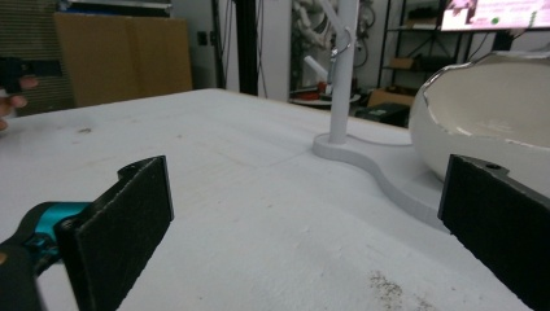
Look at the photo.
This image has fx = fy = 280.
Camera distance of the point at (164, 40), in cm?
204.1 cm

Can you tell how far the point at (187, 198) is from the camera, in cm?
25.3 cm

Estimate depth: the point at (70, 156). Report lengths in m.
0.342 m

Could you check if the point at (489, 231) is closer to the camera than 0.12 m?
yep

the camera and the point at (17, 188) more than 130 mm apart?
yep

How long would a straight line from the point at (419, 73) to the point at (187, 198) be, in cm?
324.0 cm

